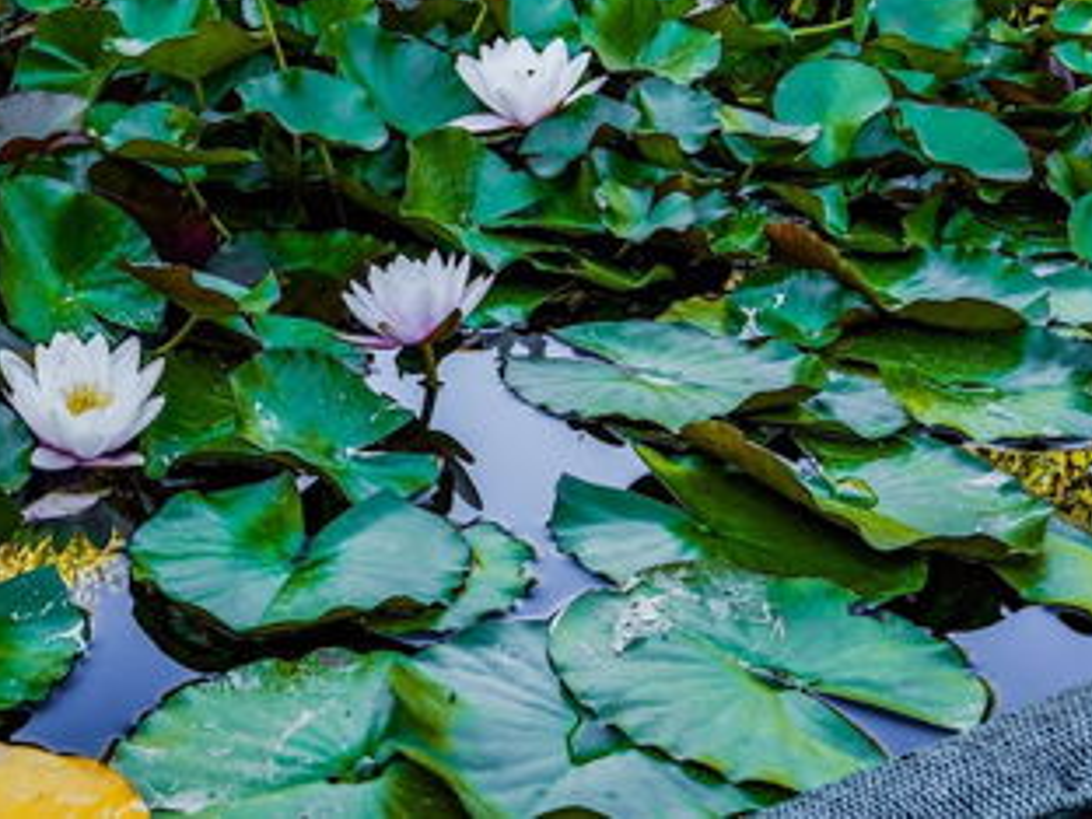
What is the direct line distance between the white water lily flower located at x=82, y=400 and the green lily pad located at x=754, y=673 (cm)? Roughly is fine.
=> 50 centimeters
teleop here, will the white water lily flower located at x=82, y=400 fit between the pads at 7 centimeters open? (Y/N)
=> N
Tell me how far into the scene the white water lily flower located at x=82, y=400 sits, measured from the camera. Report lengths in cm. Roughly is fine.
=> 174 centimeters
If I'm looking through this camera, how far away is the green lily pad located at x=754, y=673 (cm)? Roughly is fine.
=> 165 centimeters
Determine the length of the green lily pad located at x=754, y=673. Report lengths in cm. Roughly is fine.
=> 29 centimeters
